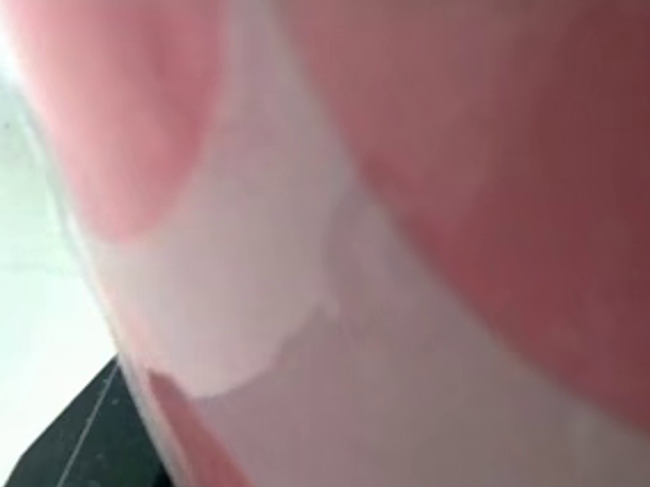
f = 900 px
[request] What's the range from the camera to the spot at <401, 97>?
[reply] 4.7 centimeters
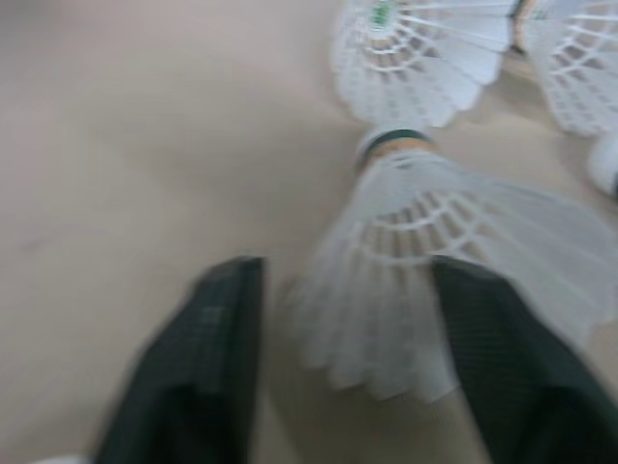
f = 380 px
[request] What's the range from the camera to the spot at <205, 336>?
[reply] 6.3 centimeters
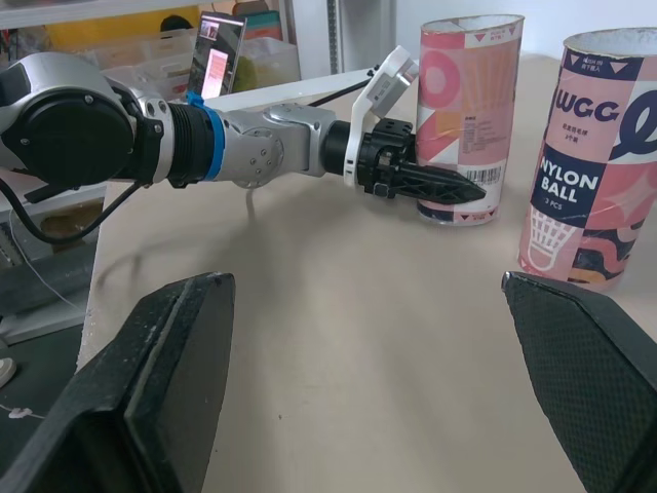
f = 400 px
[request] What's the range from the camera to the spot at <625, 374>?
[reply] 6.1 centimeters
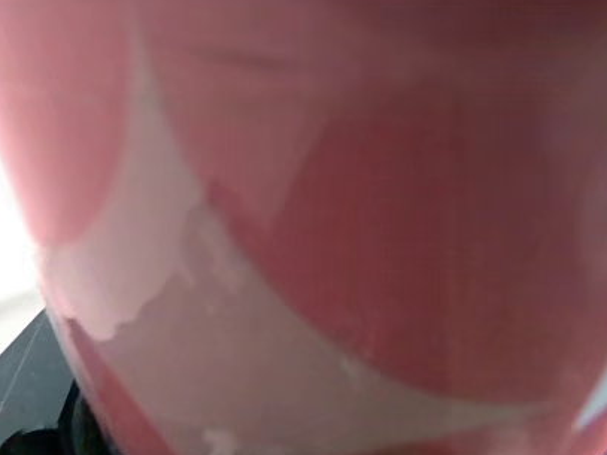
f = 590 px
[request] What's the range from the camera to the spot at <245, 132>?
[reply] 5.1 centimeters
